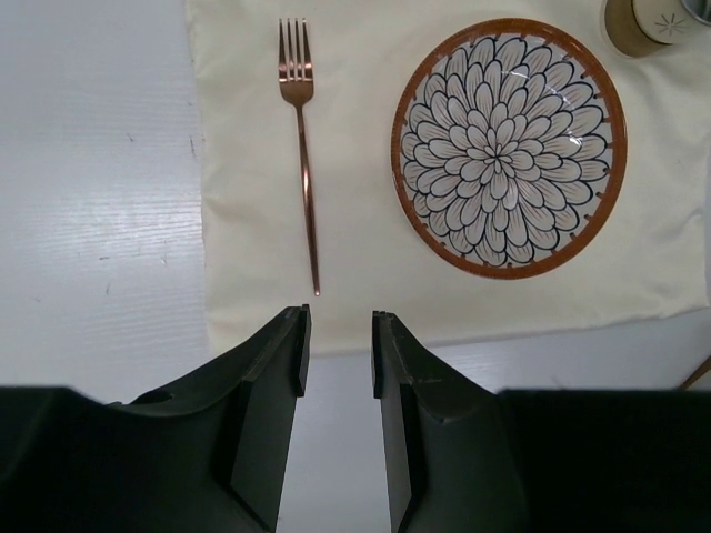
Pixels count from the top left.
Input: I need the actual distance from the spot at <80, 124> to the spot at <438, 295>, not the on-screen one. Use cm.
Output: 31.7cm
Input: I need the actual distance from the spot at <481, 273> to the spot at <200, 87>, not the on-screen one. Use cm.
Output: 26.6cm
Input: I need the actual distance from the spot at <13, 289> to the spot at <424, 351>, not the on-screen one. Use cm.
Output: 36.3cm
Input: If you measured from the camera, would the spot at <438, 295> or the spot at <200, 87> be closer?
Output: The spot at <200, 87>
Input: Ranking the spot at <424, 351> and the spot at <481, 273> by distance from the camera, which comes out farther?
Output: The spot at <481, 273>
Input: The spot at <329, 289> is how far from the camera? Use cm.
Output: 37.2cm
